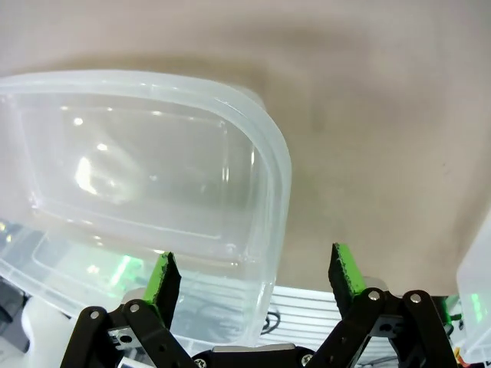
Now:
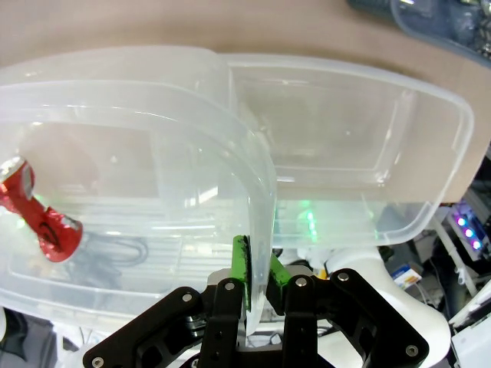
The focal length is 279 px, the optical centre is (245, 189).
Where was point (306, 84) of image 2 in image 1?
out of view
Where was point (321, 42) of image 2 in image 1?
out of view
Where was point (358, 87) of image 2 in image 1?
out of view
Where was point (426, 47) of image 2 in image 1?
out of view
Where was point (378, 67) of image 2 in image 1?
out of view
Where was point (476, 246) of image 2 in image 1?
out of view
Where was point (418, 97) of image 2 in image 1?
out of view
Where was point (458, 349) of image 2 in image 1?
out of view
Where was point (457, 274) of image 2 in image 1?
out of view
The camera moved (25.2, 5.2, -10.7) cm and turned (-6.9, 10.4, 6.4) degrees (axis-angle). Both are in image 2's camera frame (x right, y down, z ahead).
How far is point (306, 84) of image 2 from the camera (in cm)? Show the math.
Match in image 1: out of view, so can't triangulate
Estimated depth ≈ 29.9 cm
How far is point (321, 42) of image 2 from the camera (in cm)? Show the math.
Match in image 1: out of view, so can't triangulate
Estimated depth ≈ 26.8 cm
